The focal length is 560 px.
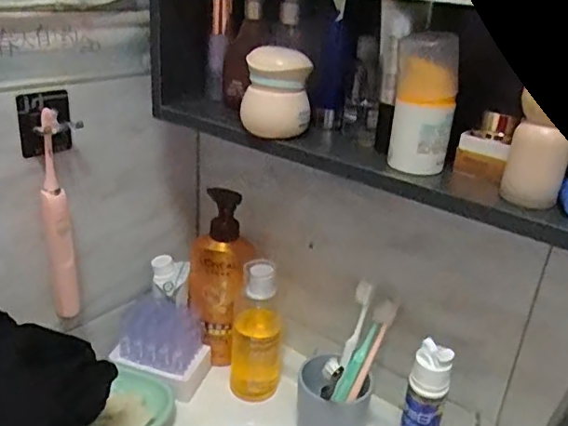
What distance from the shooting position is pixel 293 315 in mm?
719

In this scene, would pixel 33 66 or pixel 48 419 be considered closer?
pixel 48 419

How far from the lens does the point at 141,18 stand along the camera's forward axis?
61.9cm

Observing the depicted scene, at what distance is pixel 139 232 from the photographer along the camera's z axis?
2.407 feet

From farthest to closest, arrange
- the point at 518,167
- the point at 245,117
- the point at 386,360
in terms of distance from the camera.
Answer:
the point at 386,360 > the point at 245,117 > the point at 518,167

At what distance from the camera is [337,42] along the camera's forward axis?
526 millimetres

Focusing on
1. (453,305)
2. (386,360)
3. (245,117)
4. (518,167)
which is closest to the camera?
(518,167)

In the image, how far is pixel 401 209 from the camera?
601 millimetres

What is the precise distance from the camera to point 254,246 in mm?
719

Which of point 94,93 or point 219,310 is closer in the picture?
point 94,93

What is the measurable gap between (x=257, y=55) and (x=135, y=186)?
10.91 inches

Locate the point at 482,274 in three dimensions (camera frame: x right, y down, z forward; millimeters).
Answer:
(203, 63, 569)

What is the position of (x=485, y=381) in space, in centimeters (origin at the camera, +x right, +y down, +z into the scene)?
(21.6, 18.1, 59.8)

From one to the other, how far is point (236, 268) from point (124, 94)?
246 millimetres

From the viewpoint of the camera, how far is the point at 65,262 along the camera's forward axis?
625mm

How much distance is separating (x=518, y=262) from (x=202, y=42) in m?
0.403

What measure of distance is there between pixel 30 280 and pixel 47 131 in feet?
0.574

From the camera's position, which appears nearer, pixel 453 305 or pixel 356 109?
pixel 356 109

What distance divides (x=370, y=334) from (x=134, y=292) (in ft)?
1.074

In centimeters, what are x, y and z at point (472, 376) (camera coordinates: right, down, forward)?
(20.6, 17.8, 60.9)

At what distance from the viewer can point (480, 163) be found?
0.453 metres

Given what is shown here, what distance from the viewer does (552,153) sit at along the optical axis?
398 mm

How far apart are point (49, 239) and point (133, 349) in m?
0.177
